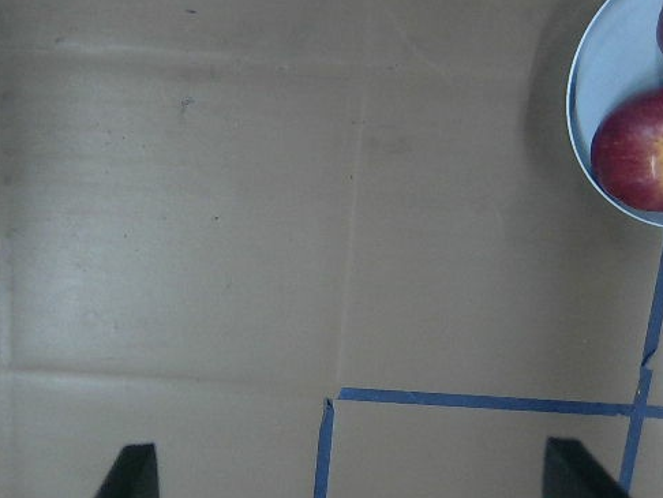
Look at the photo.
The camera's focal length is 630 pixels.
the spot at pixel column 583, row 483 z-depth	5.1 in
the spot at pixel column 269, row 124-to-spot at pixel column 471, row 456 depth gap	2.6 in
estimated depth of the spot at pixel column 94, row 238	17.6 in
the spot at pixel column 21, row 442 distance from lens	18.8 in
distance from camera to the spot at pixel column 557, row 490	5.6 in
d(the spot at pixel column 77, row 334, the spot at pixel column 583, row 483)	16.1 in
